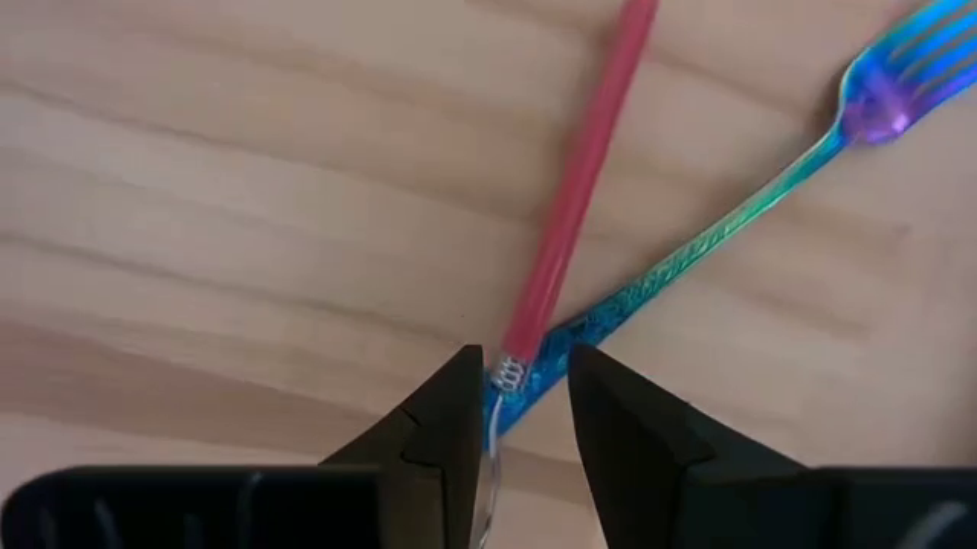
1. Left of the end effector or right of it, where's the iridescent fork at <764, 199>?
Should be right.
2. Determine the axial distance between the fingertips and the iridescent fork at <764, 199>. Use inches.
1.5 inches.
